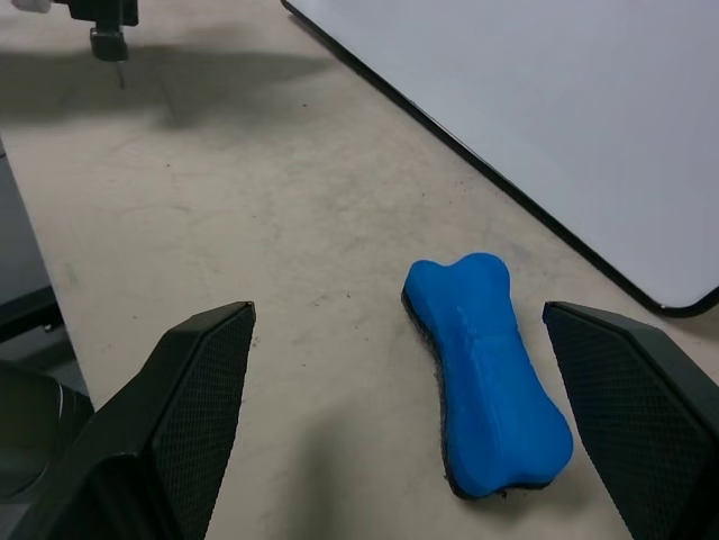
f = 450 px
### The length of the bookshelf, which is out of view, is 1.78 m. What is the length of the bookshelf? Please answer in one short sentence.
The length of the bookshelf is 1.78 m.

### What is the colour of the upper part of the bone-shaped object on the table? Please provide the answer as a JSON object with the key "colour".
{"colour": "blue"}

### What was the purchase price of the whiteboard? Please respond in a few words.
Cannot be determined from the photo.

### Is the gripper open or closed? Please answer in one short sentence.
The gripper is open.

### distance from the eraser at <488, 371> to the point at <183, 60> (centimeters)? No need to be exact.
About 25 cm.

